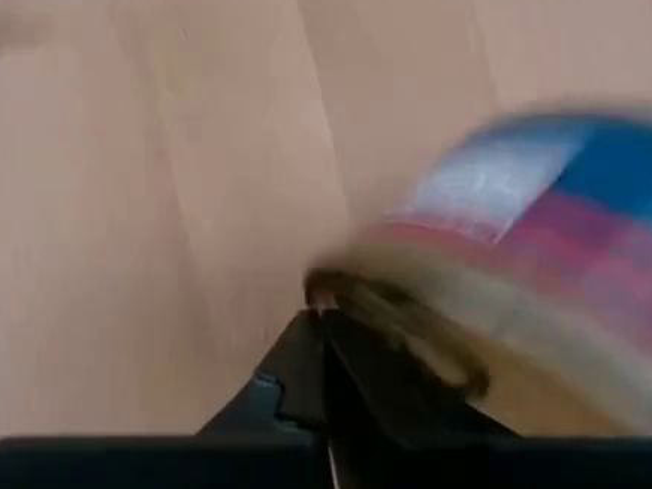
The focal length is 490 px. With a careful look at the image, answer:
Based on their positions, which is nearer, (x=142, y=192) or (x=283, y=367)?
(x=283, y=367)

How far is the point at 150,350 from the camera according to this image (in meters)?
0.133

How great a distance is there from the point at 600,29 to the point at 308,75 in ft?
0.259

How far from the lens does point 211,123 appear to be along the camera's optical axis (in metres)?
0.134

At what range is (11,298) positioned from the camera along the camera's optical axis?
0.430 ft

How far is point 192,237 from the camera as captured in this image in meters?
0.134

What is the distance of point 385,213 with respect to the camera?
0.136 meters

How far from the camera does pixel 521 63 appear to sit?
0.454 ft

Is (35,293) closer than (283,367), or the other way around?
(283,367)

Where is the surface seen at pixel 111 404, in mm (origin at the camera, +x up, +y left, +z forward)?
(-46, 62, 133)

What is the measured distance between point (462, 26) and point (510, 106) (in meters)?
0.026

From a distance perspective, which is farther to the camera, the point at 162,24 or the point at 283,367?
the point at 162,24

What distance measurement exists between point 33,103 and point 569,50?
0.150m

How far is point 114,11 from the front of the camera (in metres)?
0.132

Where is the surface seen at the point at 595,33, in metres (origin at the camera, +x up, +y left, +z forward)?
(0.057, -0.072, 0.139)

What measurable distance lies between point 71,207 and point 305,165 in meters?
0.068

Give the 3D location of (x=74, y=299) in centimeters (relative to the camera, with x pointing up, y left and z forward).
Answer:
(-1.6, 7.2, 13.2)

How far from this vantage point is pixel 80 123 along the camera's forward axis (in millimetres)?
132

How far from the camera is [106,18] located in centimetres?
13.2

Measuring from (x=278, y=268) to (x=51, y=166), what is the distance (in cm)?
7.2

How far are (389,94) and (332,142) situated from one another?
20mm
